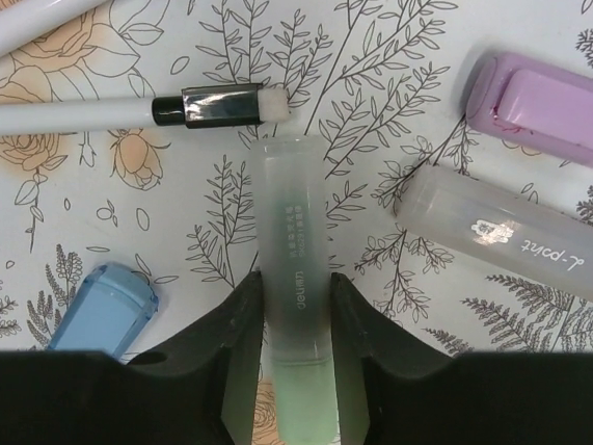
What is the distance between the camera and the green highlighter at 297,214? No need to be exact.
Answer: 13 centimetres
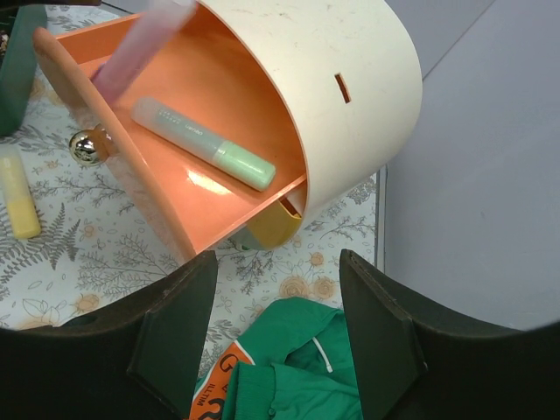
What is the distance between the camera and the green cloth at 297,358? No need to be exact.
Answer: 35 centimetres
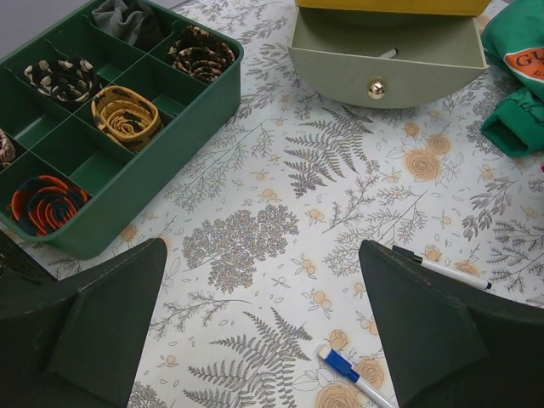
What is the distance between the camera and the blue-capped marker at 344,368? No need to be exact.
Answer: 30 centimetres
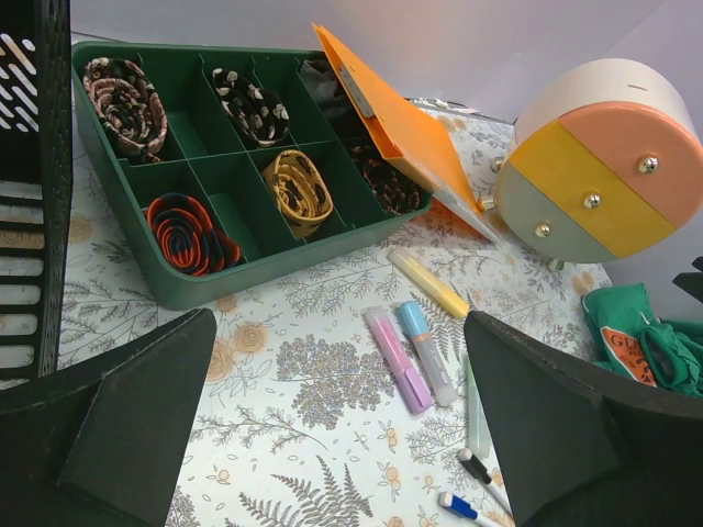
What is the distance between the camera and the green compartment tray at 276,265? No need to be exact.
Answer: 37 centimetres
